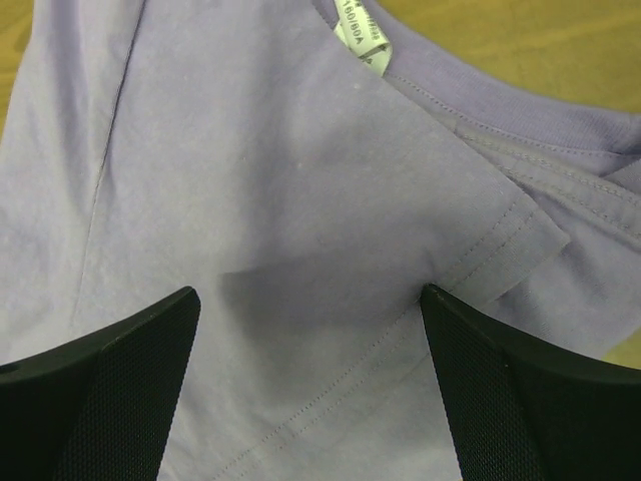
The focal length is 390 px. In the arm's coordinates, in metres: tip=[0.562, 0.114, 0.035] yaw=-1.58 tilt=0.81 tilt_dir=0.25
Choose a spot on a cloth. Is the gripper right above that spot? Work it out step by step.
Cloth: at (207, 145)
Spot straight below the gripper: (313, 289)
Gap right in the picture ≈ -0.047 m
Gap up in the picture ≈ 0.060 m
Picture right, in the arm's axes = (cos(yaw), sin(yaw)) = (cos(-1.58), sin(-1.58)) = (-0.009, -1.000)
Picture up, in the arm's axes = (-sin(yaw), cos(yaw)) = (1.000, -0.009)
Move = gap right · picture right + gap up · picture up = -0.047 · (-0.009, -1.000) + 0.060 · (1.000, -0.009) = (0.060, 0.046) m
Goal = tip + move = (0.562, 0.114) + (0.060, 0.046) = (0.622, 0.160) m
Distance to move = √(0.060² + 0.046²) = 0.076 m
Lined up (within 0.02 m)? 0.076 ≥ 0.02, so no
